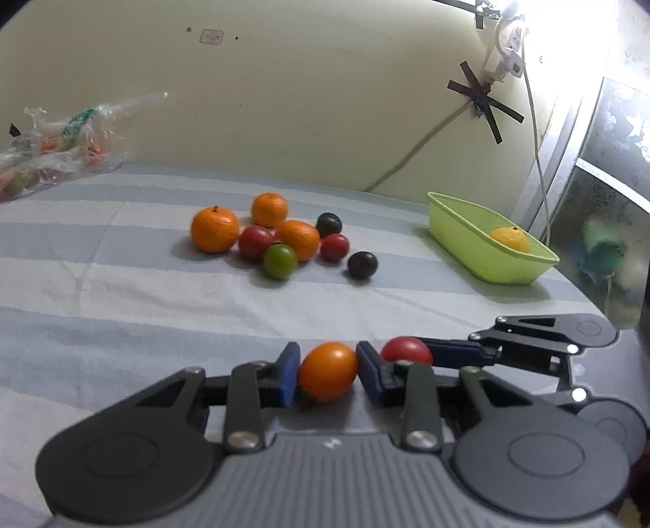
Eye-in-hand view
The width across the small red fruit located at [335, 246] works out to 2.7 cm.
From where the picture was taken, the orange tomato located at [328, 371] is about 12.9 cm away.
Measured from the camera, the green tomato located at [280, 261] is 21.5 cm away.
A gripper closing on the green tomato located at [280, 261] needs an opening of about 2.5 cm.
